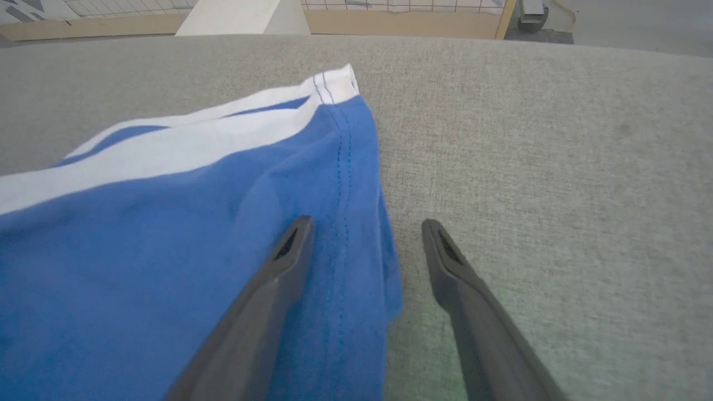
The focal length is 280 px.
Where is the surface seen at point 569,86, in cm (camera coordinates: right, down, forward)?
(11.1, -5.9, 14.0)

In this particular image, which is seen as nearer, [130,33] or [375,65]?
[375,65]

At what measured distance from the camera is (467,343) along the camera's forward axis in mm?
68

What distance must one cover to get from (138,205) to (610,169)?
20.3cm

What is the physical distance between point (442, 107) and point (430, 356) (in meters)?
0.115

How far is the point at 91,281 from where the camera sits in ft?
0.346

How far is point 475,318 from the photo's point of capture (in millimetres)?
68

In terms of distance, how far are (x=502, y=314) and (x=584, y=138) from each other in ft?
0.349

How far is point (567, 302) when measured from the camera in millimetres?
96

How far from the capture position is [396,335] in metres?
0.100

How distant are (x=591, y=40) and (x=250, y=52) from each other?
2.533ft

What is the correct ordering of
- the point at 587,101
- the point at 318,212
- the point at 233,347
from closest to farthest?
1. the point at 233,347
2. the point at 318,212
3. the point at 587,101

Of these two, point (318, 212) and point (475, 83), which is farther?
point (475, 83)

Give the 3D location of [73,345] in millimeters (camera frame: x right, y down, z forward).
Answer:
(-102, 53, 94)

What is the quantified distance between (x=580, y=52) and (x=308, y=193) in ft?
0.570

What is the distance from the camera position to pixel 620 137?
12.3 centimetres

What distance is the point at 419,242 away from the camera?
0.113m

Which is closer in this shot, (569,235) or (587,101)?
(569,235)

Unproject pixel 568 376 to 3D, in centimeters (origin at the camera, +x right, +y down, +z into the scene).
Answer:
(7.0, 5.8, 8.7)

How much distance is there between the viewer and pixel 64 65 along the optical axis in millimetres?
223

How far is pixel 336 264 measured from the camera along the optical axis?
0.330 feet

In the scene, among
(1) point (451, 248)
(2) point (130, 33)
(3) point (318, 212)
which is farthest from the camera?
(2) point (130, 33)

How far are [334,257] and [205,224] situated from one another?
2.20 inches
